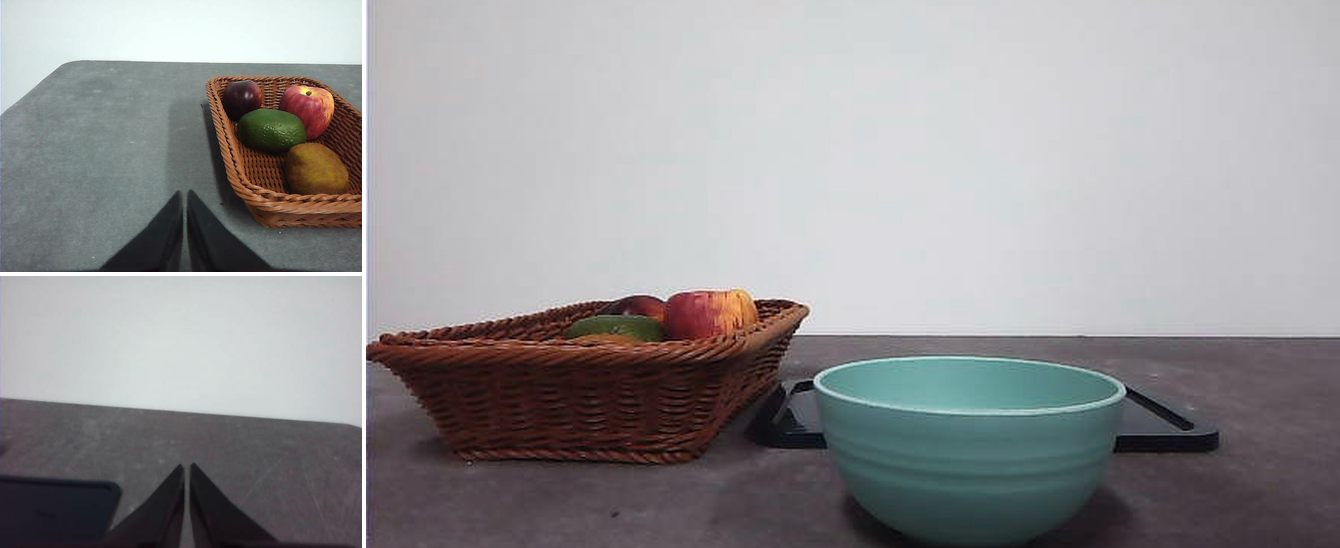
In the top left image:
1. What's the distance from my viewpoint to the red-yellow apple at (307, 108)?
337 mm
2. Depth estimate for the dark red fruit at (242, 97), please.
385 mm
3. how much further is the green fruit at (270, 129) than pixel (3, 244) from the cam
88 mm
4. what is distance of pixel (89, 26) to the camera
639 mm
5. For the wicker basket at (266, 198) and the golden fruit at (316, 169), whose distance to the camera is larger?
the golden fruit
6. camera to pixel (49, 92) distance pls
507 mm
